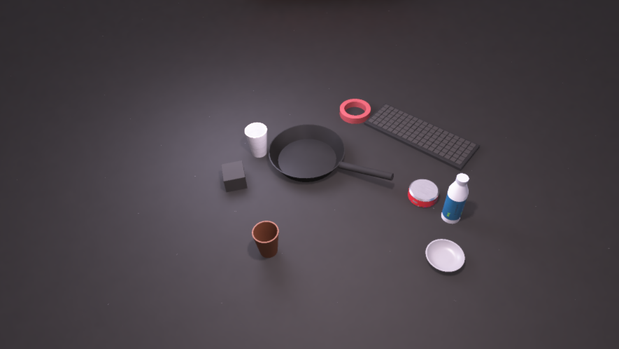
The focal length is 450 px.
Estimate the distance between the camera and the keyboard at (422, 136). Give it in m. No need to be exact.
around 1.5 meters
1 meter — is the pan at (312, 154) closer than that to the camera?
no
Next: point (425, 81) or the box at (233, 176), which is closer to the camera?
the box at (233, 176)
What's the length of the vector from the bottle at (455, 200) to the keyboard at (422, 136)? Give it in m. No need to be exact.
around 0.3 meters
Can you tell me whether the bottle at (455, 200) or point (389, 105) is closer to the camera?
the bottle at (455, 200)
